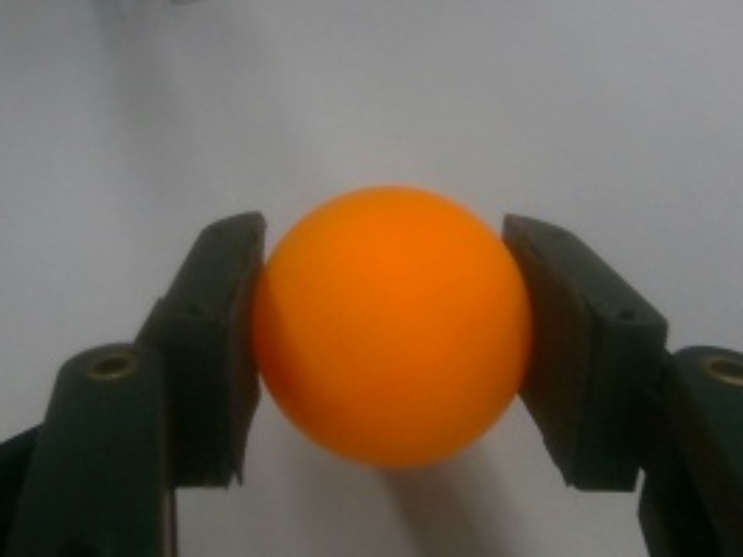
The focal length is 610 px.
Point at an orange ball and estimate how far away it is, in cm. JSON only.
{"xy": [389, 308], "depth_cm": 6.3}
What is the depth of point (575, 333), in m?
0.069
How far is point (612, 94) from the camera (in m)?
0.179
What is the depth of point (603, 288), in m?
0.073
